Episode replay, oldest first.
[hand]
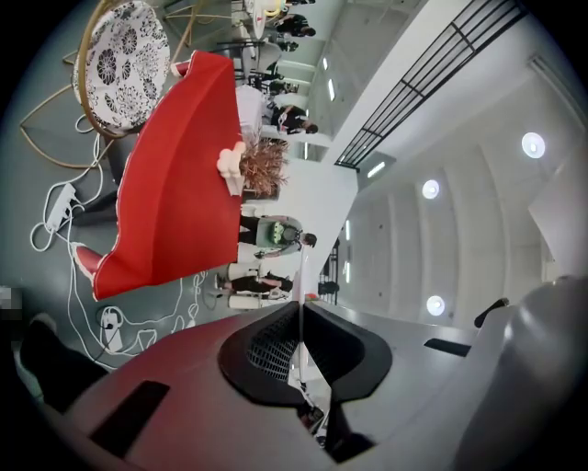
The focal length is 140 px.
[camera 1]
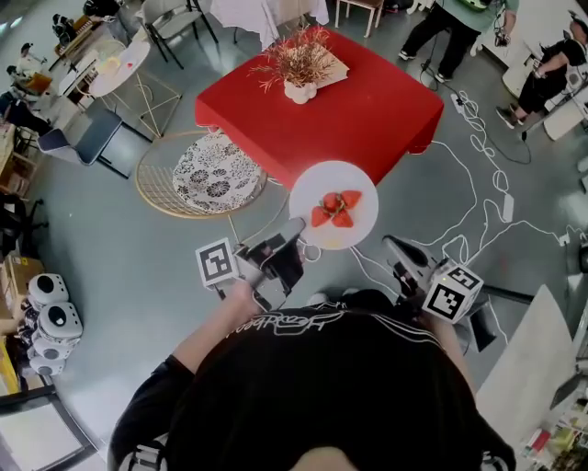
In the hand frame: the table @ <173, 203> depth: 0.23 m
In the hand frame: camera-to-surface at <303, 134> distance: 3.14 m
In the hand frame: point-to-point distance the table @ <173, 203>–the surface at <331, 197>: 4.11 m
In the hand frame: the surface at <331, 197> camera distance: 3.99 m
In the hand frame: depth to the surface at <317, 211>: 3.82 m
